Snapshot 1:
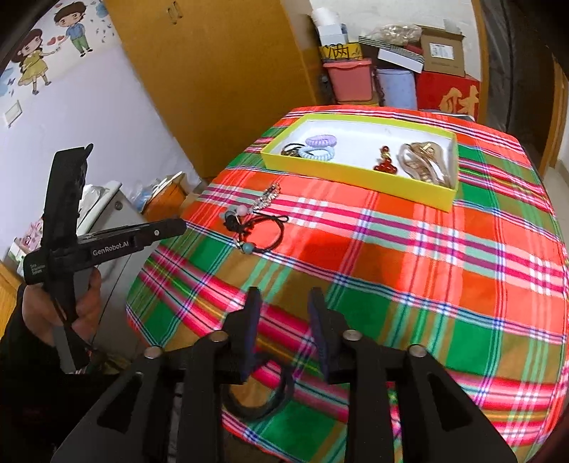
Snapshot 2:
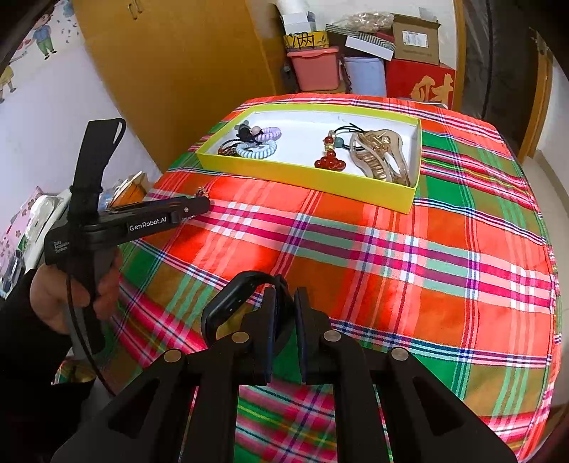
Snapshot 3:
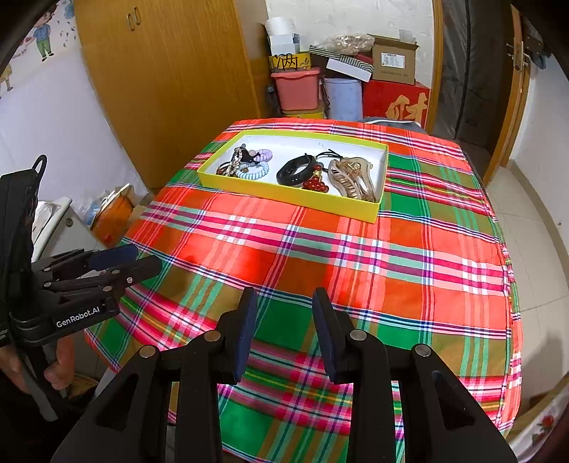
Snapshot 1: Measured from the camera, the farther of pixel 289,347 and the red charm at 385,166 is the red charm at 385,166.
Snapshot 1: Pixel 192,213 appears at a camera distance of 33.2 centimetres.
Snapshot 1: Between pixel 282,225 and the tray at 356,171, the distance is 10.9 centimetres.
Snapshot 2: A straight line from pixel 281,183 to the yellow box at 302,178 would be 3.3 centimetres long.
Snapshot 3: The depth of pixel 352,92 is 84.4 centimetres.
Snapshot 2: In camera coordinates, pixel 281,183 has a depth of 24.1 centimetres.
